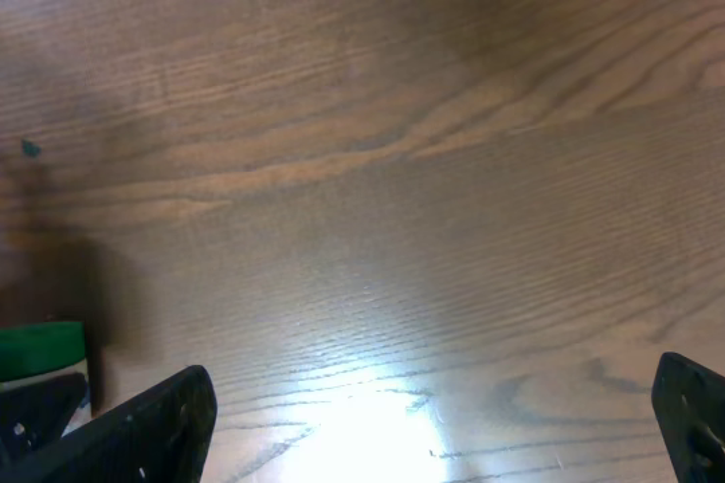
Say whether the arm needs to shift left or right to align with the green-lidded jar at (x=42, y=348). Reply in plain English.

The lateral correction needed for the green-lidded jar at (x=42, y=348) is to the left.

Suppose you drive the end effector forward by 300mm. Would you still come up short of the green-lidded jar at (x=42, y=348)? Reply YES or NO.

NO

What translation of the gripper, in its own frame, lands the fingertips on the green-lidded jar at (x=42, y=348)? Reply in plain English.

In the end effector's own frame, reaching the green-lidded jar at (x=42, y=348) takes a move of 251mm left, 111mm down and 154mm forward.

